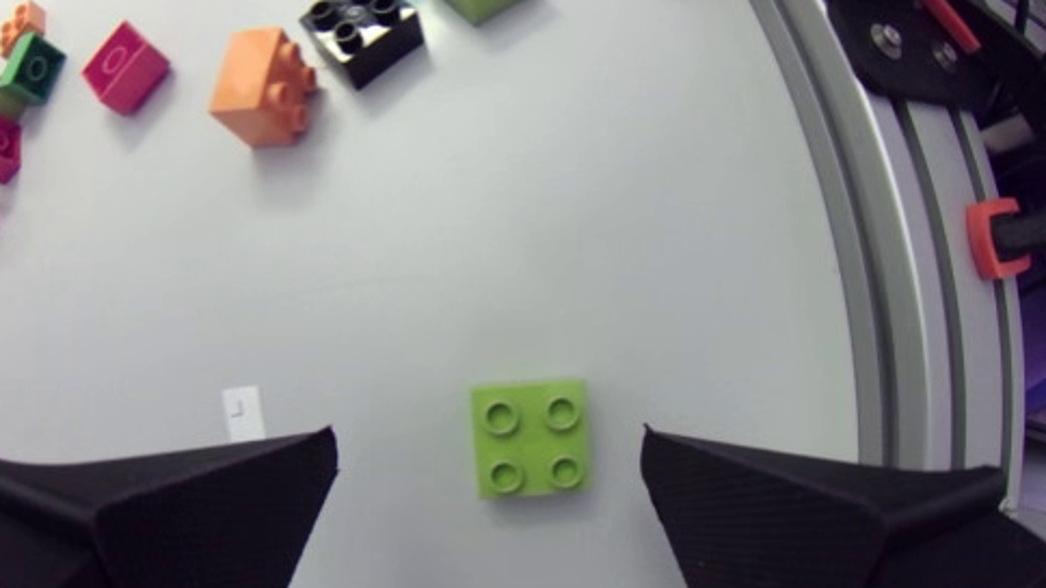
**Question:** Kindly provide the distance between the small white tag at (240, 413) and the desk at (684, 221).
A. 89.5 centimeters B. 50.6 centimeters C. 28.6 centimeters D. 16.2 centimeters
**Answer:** D. 16.2 centimeters

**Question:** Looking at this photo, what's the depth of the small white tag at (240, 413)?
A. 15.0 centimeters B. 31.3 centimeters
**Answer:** A. 15.0 centimeters

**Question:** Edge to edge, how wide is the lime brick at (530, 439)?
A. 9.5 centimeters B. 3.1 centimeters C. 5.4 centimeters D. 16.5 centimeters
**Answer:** B. 3.1 centimeters

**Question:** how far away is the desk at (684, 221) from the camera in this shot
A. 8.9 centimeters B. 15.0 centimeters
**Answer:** B. 15.0 centimeters

